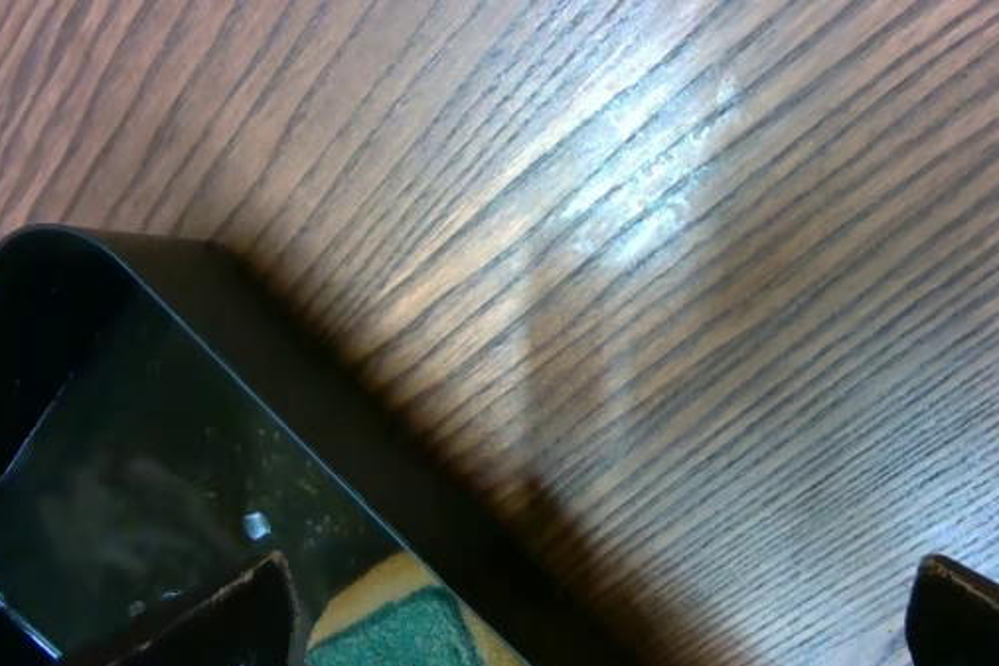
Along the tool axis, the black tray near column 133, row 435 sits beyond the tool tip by 10 centimeters.
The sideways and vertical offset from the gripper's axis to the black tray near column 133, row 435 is 15 centimeters to the left and 4 centimeters down.
